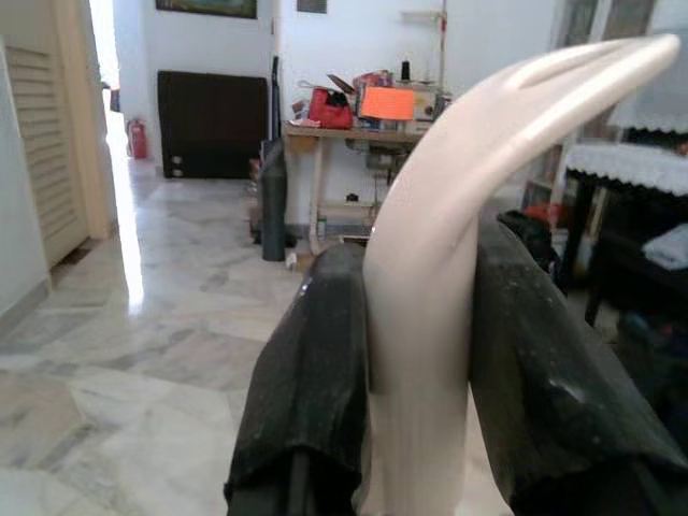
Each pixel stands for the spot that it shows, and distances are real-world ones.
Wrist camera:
Point (392, 489) and point (92, 419) sit about 136.2cm from each other.
The range from the camera to point (435, 474) is 9.6cm.
The camera's distance to point (420, 493) comes out to 9.4cm.
Relative to the camera, point (392, 489) sits at a depth of 9.0cm.
From the viewpoint of this photo, point (390, 405) is 8.3cm away.
The distance between the lens and point (92, 419) is 117.8cm.
In camera coordinates, point (397, 479) has a depth of 9.0cm.
Measured from the camera, point (500, 275) is 7.2cm away.
